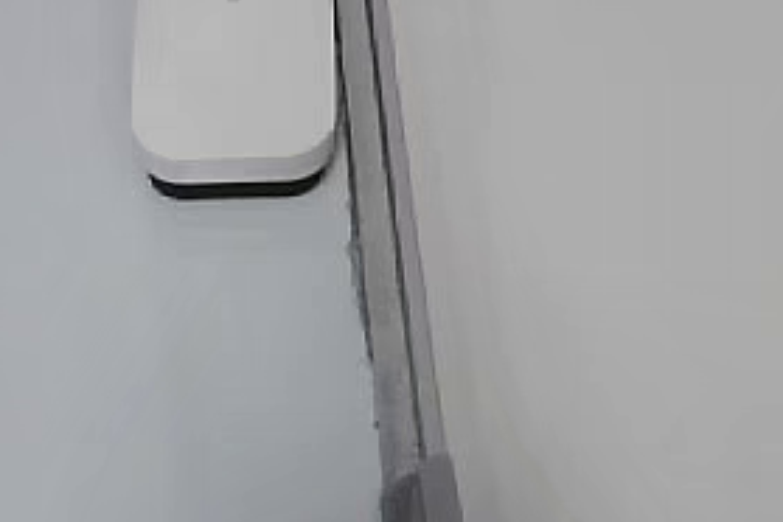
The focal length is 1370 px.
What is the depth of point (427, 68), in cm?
45.6
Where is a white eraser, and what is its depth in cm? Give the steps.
Pixel: (237, 88)
Edge pixels: (136, 35), (332, 35)
Apparent size = 332 − 136 = 196 px
Real size ≈ 6.3 cm
Distance from the camera = focal length × real size ÷ apparent size = 1370 × 6.3 ÷ 196 = 44.0 cm
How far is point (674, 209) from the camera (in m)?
0.41
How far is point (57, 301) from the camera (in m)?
0.41
